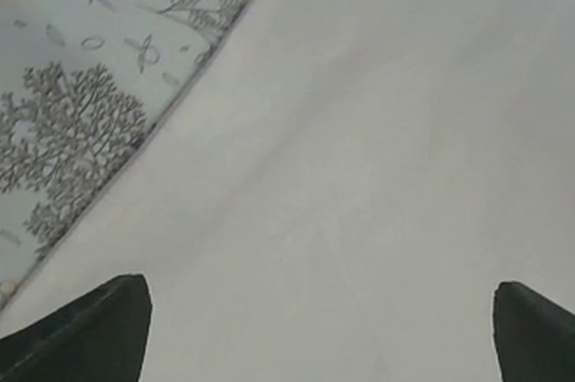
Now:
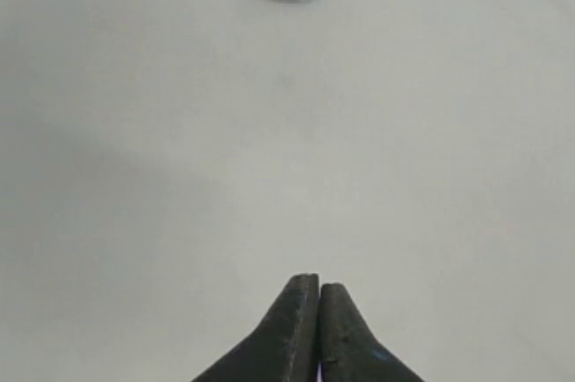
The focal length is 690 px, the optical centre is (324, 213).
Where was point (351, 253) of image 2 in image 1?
out of view
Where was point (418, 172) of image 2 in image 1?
out of view
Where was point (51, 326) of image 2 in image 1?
out of view
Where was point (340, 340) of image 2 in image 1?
on the gripper
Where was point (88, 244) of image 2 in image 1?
out of view
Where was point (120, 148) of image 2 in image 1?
out of view
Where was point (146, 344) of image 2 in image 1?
out of view
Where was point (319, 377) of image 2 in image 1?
on the gripper
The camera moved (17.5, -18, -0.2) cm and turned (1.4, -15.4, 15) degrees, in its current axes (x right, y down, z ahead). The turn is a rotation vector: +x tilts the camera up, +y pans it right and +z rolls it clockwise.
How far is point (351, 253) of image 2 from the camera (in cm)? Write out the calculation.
Same point in image 1: out of view, so can't triangulate
Depth by eye ≈ 27.3 cm
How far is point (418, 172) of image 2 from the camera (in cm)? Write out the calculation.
Same point in image 1: out of view, so can't triangulate
Depth by eye ≈ 27.2 cm
